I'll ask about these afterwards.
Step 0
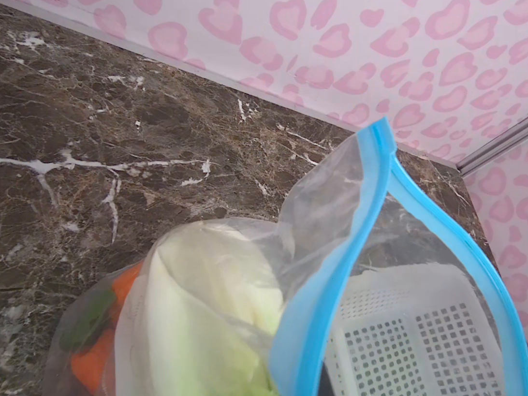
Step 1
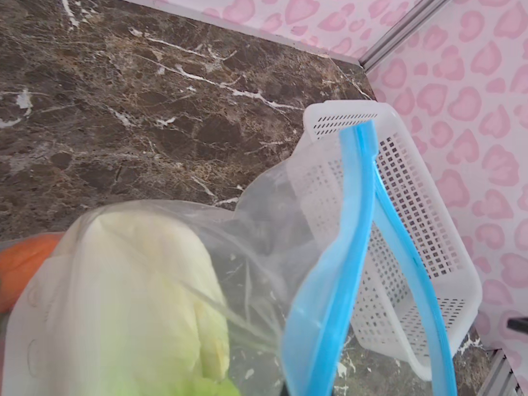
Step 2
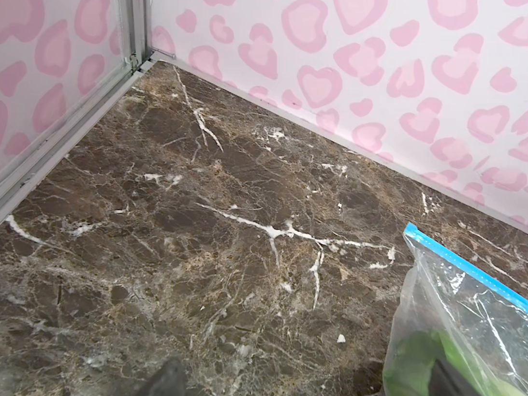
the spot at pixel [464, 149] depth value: 50.7 centimeters
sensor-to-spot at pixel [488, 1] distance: 36.1 centimeters
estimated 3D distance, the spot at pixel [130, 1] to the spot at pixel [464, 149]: 55.9 centimeters
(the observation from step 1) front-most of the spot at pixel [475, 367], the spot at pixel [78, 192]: the spot at pixel [78, 192]
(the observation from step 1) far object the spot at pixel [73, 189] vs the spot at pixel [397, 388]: the spot at pixel [397, 388]
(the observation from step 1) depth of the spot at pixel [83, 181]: 34.4 centimeters
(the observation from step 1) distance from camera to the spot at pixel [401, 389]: 46.9 centimeters
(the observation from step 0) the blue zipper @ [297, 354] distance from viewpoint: 7.9 centimeters
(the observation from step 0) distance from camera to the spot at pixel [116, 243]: 36.2 centimeters
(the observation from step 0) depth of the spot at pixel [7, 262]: 31.7 centimeters
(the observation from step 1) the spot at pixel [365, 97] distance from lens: 74.2 centimeters
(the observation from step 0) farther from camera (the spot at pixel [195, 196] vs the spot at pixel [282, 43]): the spot at pixel [282, 43]
